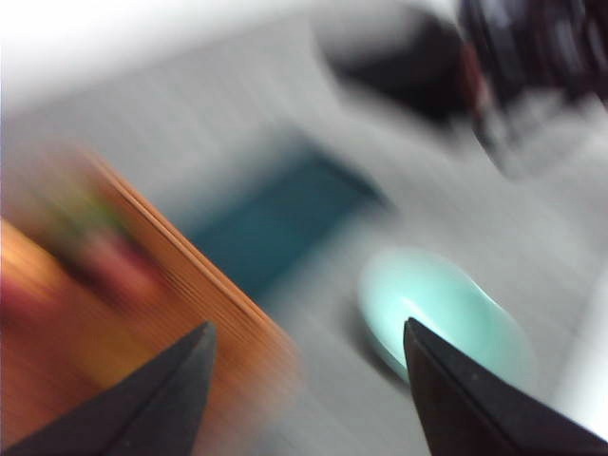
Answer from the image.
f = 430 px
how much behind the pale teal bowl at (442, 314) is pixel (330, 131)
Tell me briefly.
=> My estimate is 10.2 inches.
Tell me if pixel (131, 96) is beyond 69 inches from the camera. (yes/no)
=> No.
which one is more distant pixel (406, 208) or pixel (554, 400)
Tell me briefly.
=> It would be pixel (406, 208).
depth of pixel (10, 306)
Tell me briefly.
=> About 14.6 inches from the camera.
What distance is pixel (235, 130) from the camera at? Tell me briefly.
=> The depth is 26.7 inches.
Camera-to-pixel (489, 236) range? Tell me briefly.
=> It's 22.0 inches away.
